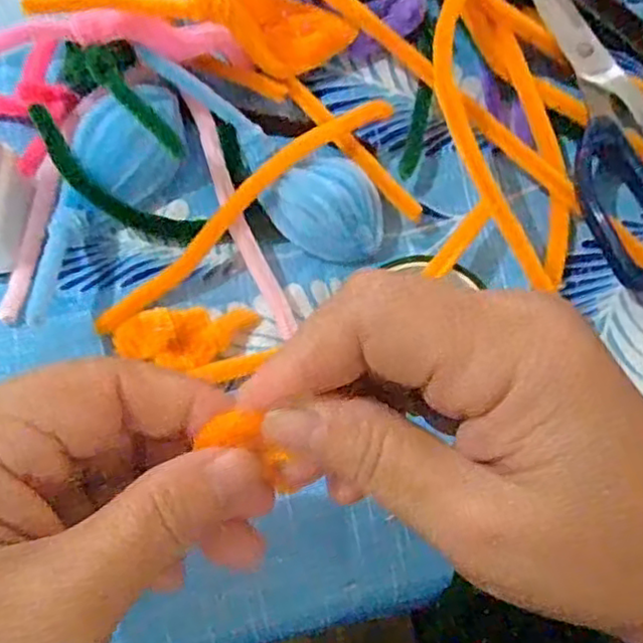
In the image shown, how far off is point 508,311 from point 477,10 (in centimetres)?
20.7

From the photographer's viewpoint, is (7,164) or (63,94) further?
(63,94)

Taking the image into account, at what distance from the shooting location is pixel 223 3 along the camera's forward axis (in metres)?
0.276

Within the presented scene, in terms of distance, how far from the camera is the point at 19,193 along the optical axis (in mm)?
271

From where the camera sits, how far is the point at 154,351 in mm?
241

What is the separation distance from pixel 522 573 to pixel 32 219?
0.755 feet

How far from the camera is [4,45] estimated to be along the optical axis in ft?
0.875

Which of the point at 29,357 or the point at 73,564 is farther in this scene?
the point at 29,357

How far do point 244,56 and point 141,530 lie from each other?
0.210 m

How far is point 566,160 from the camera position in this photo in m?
0.280

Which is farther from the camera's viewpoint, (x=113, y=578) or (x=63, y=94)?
(x=63, y=94)

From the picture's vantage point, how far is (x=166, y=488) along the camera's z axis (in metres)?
0.141

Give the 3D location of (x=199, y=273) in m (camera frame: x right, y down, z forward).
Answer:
(-0.048, -0.016, 0.266)

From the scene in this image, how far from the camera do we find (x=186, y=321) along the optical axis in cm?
24.2

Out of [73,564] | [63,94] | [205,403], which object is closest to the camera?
[73,564]

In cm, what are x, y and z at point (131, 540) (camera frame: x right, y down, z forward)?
(-3.9, 4.6, 13.2)

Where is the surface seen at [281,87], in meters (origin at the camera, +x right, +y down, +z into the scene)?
(-0.018, -0.093, 0.294)

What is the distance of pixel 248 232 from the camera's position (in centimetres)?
26.2

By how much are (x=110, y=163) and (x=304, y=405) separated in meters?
0.162

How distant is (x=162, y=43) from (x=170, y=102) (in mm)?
23

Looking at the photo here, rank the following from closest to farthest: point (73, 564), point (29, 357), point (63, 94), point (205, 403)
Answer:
point (73, 564), point (205, 403), point (29, 357), point (63, 94)

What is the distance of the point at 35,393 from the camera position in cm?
13.6
